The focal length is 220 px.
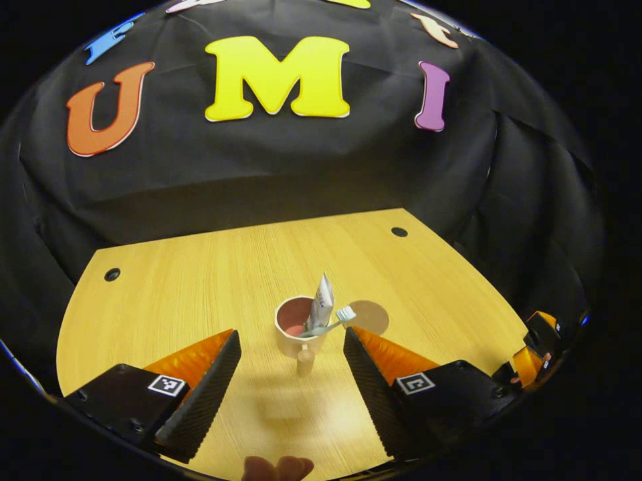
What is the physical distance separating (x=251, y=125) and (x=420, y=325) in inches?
23.21

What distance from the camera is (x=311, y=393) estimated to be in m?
0.23

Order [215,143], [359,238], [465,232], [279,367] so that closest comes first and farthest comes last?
[279,367] → [215,143] → [359,238] → [465,232]

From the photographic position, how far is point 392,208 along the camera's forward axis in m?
0.69

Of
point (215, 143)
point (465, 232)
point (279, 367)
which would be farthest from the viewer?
point (465, 232)

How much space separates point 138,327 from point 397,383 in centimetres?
41.5

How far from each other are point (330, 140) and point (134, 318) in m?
0.63

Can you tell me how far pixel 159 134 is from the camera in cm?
32.5

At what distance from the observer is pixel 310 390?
0.756 ft

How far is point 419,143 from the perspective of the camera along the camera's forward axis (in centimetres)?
53.4

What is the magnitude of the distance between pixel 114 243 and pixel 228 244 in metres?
0.38

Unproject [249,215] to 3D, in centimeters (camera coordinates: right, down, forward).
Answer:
(-18.7, -7.7, 54.0)

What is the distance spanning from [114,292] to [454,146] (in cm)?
104.0

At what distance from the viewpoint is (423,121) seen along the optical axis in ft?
1.59

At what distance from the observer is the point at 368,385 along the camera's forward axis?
8.6 cm

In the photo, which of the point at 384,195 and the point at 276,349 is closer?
the point at 276,349

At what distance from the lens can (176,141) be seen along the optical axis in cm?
35.4

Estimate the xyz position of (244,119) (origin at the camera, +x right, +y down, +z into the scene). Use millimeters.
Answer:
(-162, -314, 387)

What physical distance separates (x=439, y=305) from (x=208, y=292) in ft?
1.54

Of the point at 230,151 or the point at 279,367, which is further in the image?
the point at 230,151

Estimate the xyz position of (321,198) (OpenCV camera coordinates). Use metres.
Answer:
(0.003, -0.135, 0.588)

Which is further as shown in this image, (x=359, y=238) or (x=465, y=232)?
(x=465, y=232)

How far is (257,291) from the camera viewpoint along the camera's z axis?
0.38 metres
